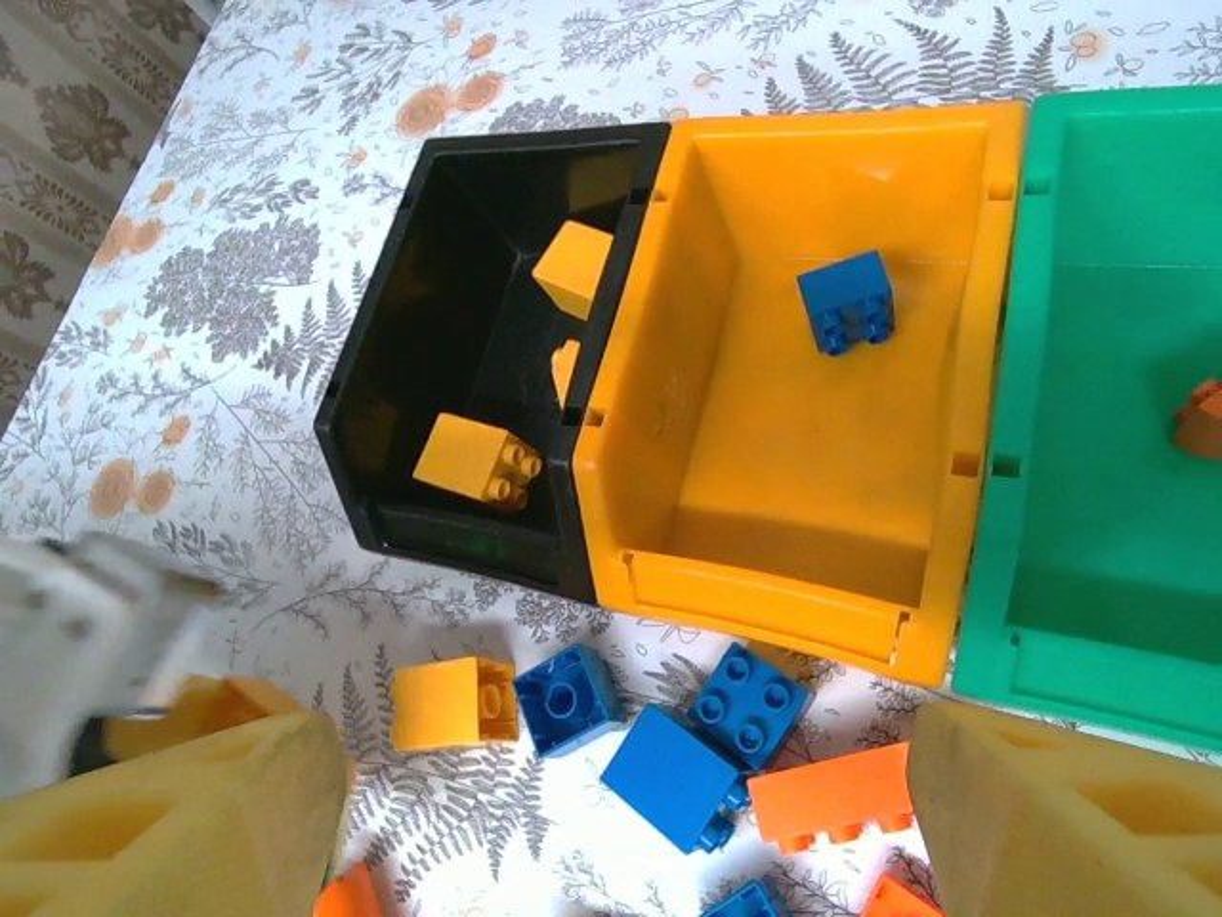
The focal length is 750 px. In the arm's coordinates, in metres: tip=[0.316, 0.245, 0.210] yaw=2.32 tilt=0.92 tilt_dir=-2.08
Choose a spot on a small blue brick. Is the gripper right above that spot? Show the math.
Small blue brick: pixel (569, 705)
Where the gripper would land: (823, 767)
Gap right in the image ≈ -0.094 m
Gap up in the image ≈ 0.025 m
Image right, in the arm's axes = (cos(yaw), sin(yaw)) = (cos(2.32), sin(2.32)) = (-0.681, 0.732)
Image up, in the arm's axes = (-sin(yaw), cos(yaw)) = (-0.732, -0.681)
Move = gap right × image right + gap up × image up = -0.094 × (-0.681, 0.732) + 0.025 × (-0.732, -0.681) = (0.046, -0.086) m
Goal = tip + move = (0.316, 0.245) + (0.046, -0.086) = (0.362, 0.159) m
Distance to move = √(0.046² + (-0.086)²) = 0.098 m
Lined up (within 0.02 m)? 0.098 ≥ 0.02, so no
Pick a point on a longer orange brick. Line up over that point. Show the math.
Longer orange brick: pixel (837, 793)
Where the gripper would land: (823, 767)
Gap right in the image ≈ 0.004 m
Gap up in the image ≈ -0.008 m
Image right, in the arm's axes = (cos(yaw), sin(yaw)) = (cos(2.32), sin(2.32)) = (-0.681, 0.732)
Image up, in the arm's axes = (-sin(yaw), cos(yaw)) = (-0.732, -0.681)
Move = gap right × image right + gap up × image up = 0.004 × (-0.681, 0.732) + (-0.008) × (-0.732, -0.681) = (0.003, 0.008) m
Goal = tip + move = (0.316, 0.245) + (0.003, 0.008) = (0.319, 0.253) m
Distance to move = √(0.003² + 0.008²) = 0.009 m
Lined up before the move (within 0.02 m)? 0.009 < 0.02, so yes
